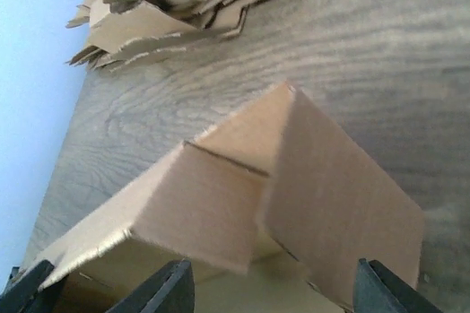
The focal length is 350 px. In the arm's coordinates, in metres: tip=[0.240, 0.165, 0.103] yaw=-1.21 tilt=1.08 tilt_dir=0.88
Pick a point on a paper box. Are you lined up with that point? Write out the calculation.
Paper box: at (273, 201)
Going straight down, the gripper lands at: (321, 285)
Error right in the image ≈ 0.003 m
Error up in the image ≈ 0.021 m
Image right, in the arm's axes = (cos(yaw), sin(yaw)) = (cos(-1.21), sin(-1.21)) = (0.353, -0.936)
Image up, in the arm's axes = (-sin(yaw), cos(yaw)) = (0.936, 0.353)
Move = error right × image right + error up × image up = 0.003 × (0.353, -0.936) + 0.021 × (0.936, 0.353) = (0.021, 0.005) m
New position = tip + move = (0.240, 0.165) + (0.021, 0.005) = (0.261, 0.170) m
Distance to move = √(0.021² + 0.005²) = 0.022 m
Lined up (within 0.02 m)? 0.022 ≥ 0.02, so no
